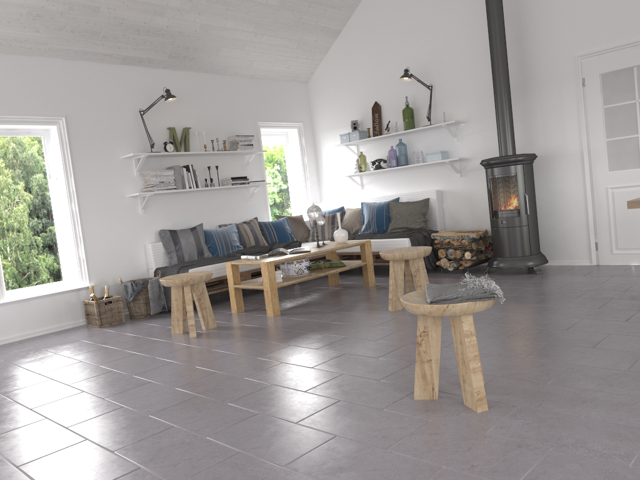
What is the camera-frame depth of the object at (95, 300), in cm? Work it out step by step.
Edge pixels: (89, 286), (99, 317)
True size parallel to the image plane ≈ 31.4 cm
Apparent size = √((99 − 89)² + (317 − 286)²) = 33 px
Focal length ≈ 550 px
Distance from the camera = focal length × true size ÷ apparent size = 550 × 31.4 ÷ 33 = 523.3 cm
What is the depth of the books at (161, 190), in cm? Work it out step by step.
Edge pixels: (143, 191), (176, 189)
True size parallel to the image plane ≈ 36.4 cm
Apparent size = √((176 − 143)² + (191 − 189)²) = 33 px
Distance from the camera = focal length × true size ÷ apparent size = 550 × 36.4 ÷ 33 = 606.7 cm
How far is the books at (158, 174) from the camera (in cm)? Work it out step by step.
Edge pixels: (142, 174), (174, 173)
True size parallel to the image plane ≈ 34.5 cm
Apparent size = √((174 − 142)² + (174 − 173)²) = 32 px
Distance from the camera = focal length × true size ÷ apparent size = 550 × 34.5 ÷ 32 = 593.0 cm
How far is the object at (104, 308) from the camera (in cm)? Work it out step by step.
Edge pixels: (90, 303), (121, 303)
True size parallel to the image plane ≈ 30.0 cm
Apparent size = 121 − 90 = 31 px
Distance from the camera = focal length × true size ÷ apparent size = 550 × 30.0 ÷ 31 = 532.3 cm
